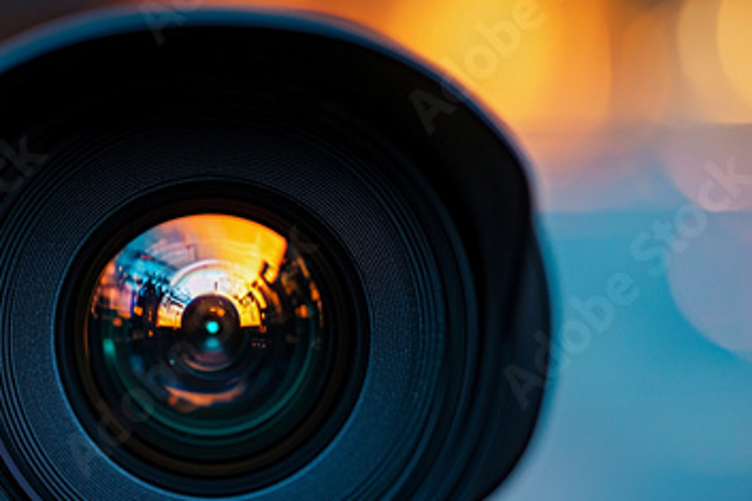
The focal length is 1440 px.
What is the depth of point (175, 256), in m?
0.218
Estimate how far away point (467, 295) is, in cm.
20.8
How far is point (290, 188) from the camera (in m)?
0.220
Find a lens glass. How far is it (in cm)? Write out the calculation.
Pixel: (211, 344)
Endpoints: (148, 459), (273, 231)
Apparent size = √((273 - 148)² + (459 - 231)²) = 260 px
True size ≈ 3.9 cm
Distance from the camera = focal length · true size / apparent size = 1440 · 3.9 / 260 = 21.6 cm
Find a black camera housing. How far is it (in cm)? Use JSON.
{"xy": [254, 163], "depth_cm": 21.9}
